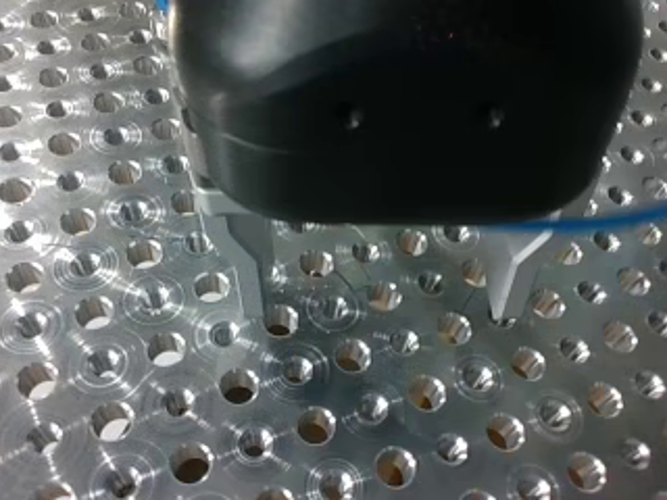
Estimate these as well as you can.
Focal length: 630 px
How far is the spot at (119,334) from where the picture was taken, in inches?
6.0 inches.
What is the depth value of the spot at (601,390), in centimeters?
16.0 centimeters.
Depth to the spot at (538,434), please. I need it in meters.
0.150 meters.
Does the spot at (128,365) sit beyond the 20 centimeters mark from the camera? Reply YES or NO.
NO.
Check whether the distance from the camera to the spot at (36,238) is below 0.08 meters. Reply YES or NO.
NO.
